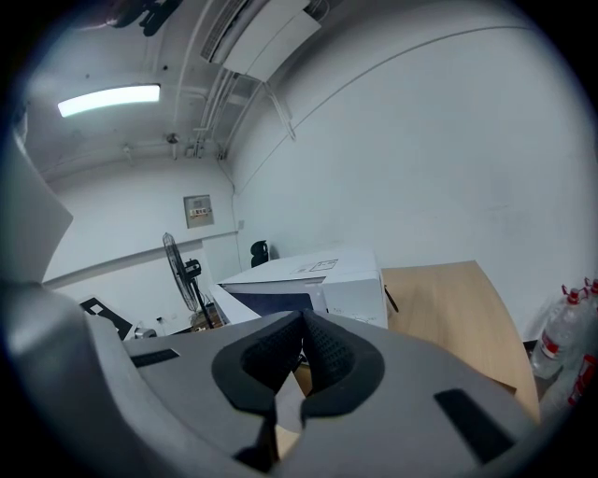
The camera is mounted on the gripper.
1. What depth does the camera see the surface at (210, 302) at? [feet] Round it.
~7 ft
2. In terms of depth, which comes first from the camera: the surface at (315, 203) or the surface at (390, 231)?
the surface at (390, 231)
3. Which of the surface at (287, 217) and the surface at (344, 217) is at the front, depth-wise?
the surface at (344, 217)
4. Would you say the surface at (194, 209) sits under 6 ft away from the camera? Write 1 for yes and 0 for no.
0
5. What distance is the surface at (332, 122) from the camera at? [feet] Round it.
~3 ft
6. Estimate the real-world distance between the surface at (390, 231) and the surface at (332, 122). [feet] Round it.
~3 ft
